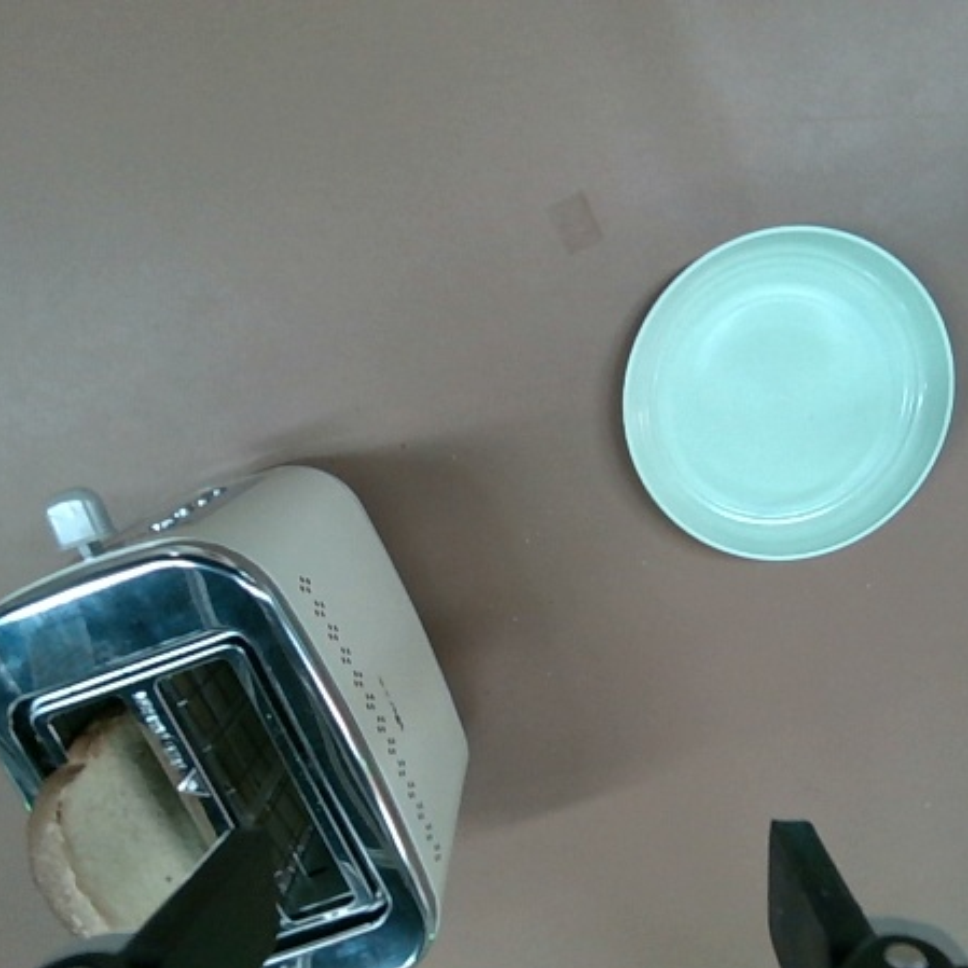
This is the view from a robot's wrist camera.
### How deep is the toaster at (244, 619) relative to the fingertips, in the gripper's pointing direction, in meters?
About 0.191 m

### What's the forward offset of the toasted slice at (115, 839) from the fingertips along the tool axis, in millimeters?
About 186 mm

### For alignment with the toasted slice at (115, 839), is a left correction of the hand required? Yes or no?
Yes

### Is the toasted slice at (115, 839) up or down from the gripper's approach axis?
Down

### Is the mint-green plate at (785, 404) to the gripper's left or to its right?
Right

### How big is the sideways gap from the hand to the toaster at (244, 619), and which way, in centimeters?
Left by 13.3 cm

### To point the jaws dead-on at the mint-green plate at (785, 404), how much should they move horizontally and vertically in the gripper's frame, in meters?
Right by 0.136 m, up by 0.106 m

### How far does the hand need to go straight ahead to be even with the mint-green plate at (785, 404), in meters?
About 0.361 m

